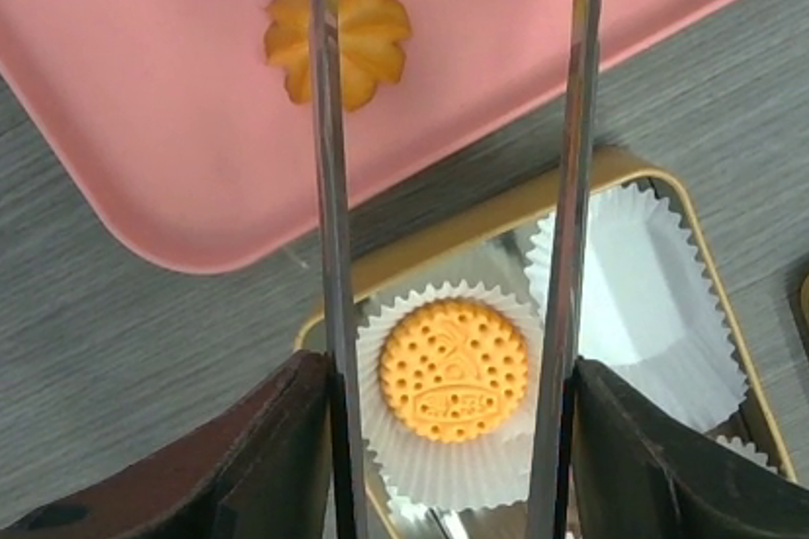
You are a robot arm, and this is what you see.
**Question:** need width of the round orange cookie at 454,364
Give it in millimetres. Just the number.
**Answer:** 47

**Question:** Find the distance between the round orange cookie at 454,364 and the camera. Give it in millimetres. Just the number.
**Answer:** 247

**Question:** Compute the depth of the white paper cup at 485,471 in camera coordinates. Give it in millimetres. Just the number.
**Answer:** 255

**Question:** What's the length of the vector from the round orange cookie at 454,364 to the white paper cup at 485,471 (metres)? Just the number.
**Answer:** 0.039

